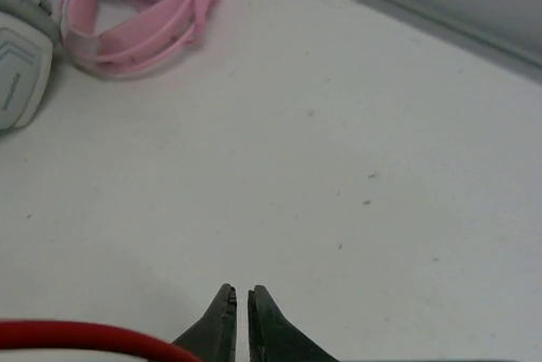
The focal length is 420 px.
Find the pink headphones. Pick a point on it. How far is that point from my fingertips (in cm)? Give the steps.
Where the fingertips would meet: pixel (241, 296), depth ≈ 14.9 cm
Pink headphones: pixel (131, 46), depth ≈ 41.1 cm
Ahead = object depth − fingertip depth = 41.1 − 14.9 = 26.2 cm
Right of the fingertips ≈ -11.2 cm
Down from the fingertips ≈ -20.4 cm
Distance = √(ahead² + right² + down²) = √(26.2² + (-11.2)² + (-20.4)²) = 35.0 cm
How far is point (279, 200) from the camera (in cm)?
35.8
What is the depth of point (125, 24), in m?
0.40
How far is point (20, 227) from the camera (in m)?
0.37
